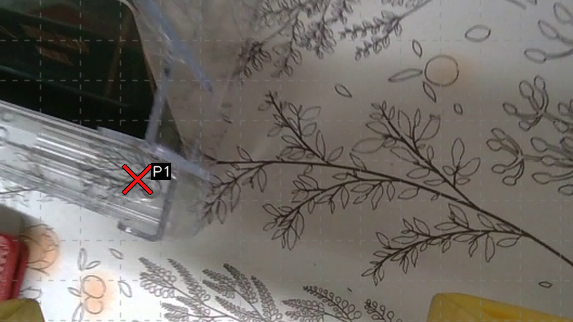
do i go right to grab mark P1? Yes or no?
No.
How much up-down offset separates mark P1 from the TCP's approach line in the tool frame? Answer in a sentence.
To line the gripper up with mark P1 in its own frame, it must move 0.4 cm up.
